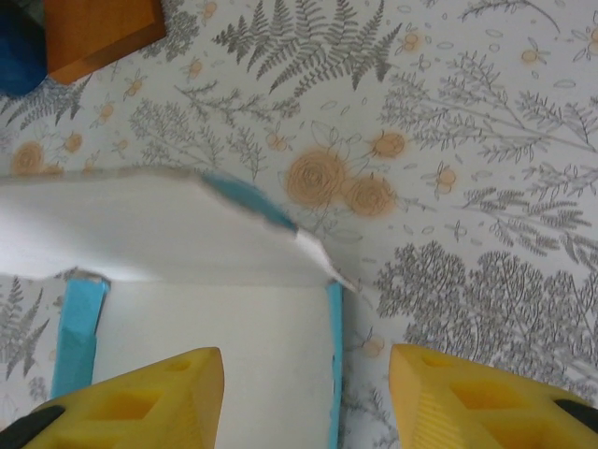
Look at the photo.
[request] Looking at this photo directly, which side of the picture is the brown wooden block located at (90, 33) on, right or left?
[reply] left
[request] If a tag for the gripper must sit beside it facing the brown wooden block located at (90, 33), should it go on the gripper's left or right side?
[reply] left
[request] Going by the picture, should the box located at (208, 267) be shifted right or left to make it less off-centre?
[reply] right
